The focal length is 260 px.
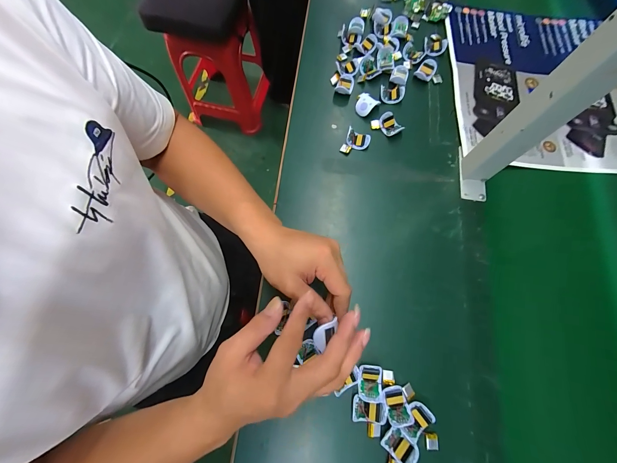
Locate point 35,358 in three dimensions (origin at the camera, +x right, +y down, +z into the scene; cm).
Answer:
(-18.4, 8.6, 17.8)

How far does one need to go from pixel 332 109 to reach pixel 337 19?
0.297 meters

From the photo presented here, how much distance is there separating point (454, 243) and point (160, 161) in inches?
17.14

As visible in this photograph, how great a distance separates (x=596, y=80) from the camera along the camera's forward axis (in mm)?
237

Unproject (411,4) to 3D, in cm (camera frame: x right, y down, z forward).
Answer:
(21.7, -47.5, 54.9)

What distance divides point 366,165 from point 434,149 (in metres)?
0.123

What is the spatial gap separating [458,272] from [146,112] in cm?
45.6

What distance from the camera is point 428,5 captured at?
54.6 cm

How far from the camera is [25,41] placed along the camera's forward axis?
17.0cm

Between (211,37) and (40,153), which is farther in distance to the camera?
(211,37)

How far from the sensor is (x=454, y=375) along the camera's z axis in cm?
35.0

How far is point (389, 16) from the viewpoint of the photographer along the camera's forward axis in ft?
1.767

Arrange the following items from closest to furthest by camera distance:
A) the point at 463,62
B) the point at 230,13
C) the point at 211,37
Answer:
the point at 463,62
the point at 211,37
the point at 230,13

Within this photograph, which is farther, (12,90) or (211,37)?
(211,37)

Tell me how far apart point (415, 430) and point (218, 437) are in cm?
23.9

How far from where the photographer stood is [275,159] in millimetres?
1269

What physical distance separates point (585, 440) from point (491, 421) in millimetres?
150

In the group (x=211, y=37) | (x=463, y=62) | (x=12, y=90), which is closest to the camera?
(x=12, y=90)

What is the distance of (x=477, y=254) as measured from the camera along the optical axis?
39.7cm

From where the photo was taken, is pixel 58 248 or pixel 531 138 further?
pixel 531 138

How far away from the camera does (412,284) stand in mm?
390

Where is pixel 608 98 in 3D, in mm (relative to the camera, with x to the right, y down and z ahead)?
(552, -245, 482)

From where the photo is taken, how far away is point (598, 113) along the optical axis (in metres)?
0.476
